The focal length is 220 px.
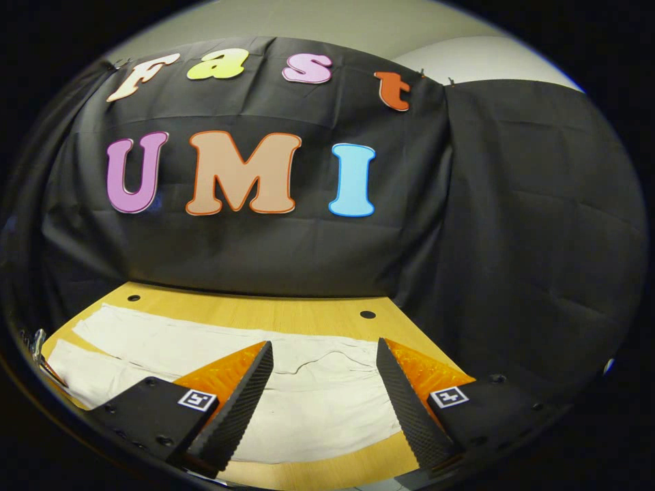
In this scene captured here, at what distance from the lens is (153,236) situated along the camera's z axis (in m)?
0.522

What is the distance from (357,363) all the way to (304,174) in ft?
1.941

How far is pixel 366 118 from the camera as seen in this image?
66.2 cm

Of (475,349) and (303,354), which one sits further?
(475,349)

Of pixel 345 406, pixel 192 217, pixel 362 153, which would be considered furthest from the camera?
pixel 362 153

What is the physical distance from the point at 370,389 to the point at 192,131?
0.860 m

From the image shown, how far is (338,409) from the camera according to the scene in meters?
0.270

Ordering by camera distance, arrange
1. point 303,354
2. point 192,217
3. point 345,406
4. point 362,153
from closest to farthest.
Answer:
point 345,406 → point 303,354 → point 192,217 → point 362,153

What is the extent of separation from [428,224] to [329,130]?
519 mm

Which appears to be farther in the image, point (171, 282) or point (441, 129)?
point (441, 129)

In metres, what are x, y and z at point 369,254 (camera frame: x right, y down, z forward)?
(0.140, 0.032, 0.716)

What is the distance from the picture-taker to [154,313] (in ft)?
1.493

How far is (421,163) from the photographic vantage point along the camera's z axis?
72.4 centimetres

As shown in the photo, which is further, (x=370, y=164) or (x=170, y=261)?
(x=370, y=164)

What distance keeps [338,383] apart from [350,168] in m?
0.670

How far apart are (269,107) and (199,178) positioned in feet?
1.101

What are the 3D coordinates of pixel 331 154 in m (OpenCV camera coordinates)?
(0.015, -0.333, 0.648)

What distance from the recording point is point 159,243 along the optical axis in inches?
21.13

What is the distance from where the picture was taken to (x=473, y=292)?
622mm

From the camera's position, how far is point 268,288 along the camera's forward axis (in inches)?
26.61

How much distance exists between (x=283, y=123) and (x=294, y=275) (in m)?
0.549

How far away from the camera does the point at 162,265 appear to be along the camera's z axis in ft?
1.855

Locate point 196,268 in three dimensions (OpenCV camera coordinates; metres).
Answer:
(-0.414, 0.080, 0.600)
